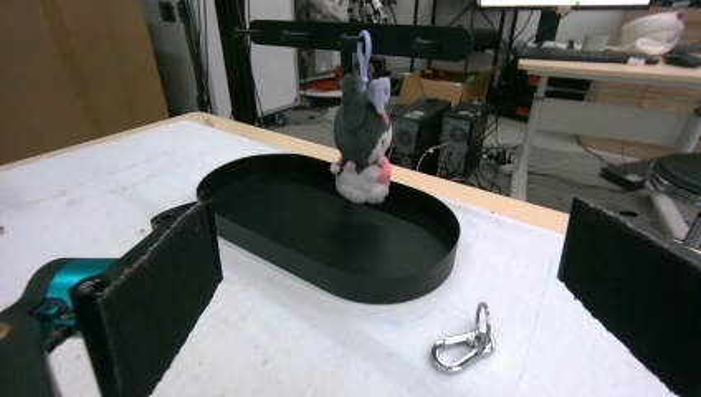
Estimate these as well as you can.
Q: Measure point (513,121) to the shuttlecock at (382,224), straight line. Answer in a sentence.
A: I don't see any shuttlecock in this image.
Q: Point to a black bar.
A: (397,37)
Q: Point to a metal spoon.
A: This photo doesn't show any metal spoon.
